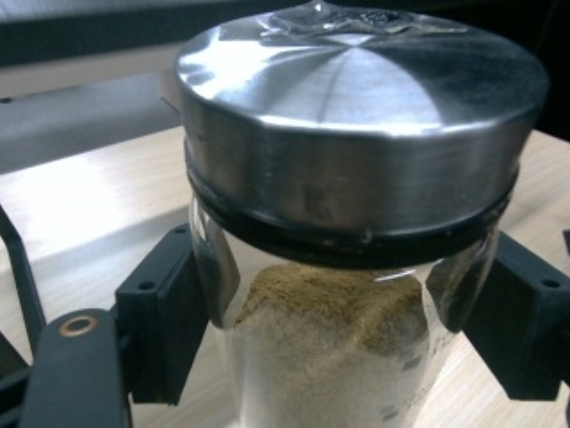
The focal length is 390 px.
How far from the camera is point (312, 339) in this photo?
2.62 inches

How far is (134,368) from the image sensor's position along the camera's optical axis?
0.236ft

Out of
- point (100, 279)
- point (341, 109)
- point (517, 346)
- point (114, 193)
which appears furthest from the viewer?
point (114, 193)

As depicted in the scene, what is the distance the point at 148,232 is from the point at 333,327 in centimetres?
39.4

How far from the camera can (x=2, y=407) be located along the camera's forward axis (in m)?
0.063

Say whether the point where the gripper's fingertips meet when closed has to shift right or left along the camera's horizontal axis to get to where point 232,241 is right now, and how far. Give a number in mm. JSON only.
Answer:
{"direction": "left", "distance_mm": 22}

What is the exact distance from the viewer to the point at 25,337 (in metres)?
0.321

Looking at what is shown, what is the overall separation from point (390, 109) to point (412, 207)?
14mm

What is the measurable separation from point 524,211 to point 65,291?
47.7cm

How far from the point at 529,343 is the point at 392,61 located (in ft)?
0.190

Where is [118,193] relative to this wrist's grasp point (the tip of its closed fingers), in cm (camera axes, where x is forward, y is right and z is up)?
(36.6, -21.7, 3.3)

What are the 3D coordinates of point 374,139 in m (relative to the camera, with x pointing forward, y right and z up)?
(0.047, 0.011, 0.009)

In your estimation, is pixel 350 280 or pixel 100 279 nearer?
pixel 350 280

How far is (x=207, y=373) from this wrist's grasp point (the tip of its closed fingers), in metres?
0.215

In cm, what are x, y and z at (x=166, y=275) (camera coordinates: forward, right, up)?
(7.5, -2.3, -1.2)

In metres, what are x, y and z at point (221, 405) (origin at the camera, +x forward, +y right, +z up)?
(0.267, -0.043, -0.132)

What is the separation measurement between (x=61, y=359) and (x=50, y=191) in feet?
1.617

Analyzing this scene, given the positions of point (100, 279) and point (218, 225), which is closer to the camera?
point (218, 225)

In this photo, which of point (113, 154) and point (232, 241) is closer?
point (232, 241)

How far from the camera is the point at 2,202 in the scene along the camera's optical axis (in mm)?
463

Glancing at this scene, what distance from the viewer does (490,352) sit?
82 millimetres

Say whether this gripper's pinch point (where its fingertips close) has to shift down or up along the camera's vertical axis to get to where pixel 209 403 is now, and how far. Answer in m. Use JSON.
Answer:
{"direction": "down", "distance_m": 0.124}

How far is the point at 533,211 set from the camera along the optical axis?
416mm

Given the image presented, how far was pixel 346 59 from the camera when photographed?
0.062 m

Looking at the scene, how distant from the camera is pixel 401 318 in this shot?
6.4 centimetres

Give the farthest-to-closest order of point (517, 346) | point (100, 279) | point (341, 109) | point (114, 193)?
point (114, 193)
point (100, 279)
point (517, 346)
point (341, 109)

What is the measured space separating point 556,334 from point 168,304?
7.3 cm
